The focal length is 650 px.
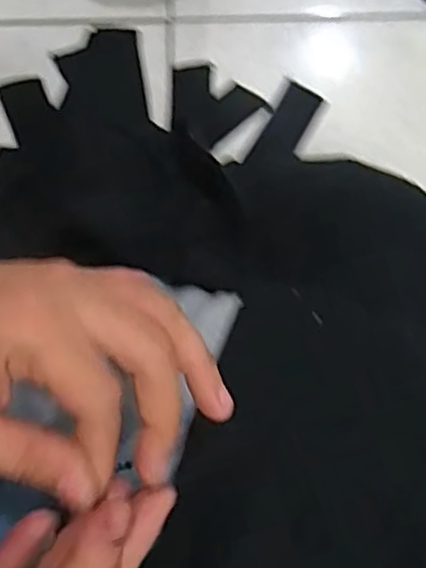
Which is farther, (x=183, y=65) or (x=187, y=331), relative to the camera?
(x=183, y=65)

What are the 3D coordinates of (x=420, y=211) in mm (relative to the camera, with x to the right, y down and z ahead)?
(166, -58, 508)

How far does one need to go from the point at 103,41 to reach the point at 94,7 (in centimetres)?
4.6

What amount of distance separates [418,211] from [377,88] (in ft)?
0.535

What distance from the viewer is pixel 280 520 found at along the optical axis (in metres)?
0.401

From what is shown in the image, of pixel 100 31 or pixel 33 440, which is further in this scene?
pixel 100 31

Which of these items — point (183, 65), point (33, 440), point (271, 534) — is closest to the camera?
point (33, 440)

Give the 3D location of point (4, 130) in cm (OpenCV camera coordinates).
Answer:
(-18.9, -14.1, 58.9)

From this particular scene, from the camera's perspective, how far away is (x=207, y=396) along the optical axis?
0.904 feet

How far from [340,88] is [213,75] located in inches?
4.84

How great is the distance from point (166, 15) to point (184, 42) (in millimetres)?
40

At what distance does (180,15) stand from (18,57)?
0.540 ft

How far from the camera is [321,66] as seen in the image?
0.612m

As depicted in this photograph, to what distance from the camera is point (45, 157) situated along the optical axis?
57.7 centimetres

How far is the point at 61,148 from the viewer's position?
580 millimetres

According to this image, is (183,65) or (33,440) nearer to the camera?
(33,440)

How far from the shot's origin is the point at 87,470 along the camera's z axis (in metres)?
0.254

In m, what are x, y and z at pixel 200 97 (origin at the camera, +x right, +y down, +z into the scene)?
(-0.012, -0.178, 0.601)

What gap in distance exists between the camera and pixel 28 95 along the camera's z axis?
1.989ft

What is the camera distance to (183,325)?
0.270 m

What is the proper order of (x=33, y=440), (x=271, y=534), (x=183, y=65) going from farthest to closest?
(x=183, y=65)
(x=271, y=534)
(x=33, y=440)

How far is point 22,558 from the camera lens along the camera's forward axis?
266 mm

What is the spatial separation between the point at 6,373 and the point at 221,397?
87 mm
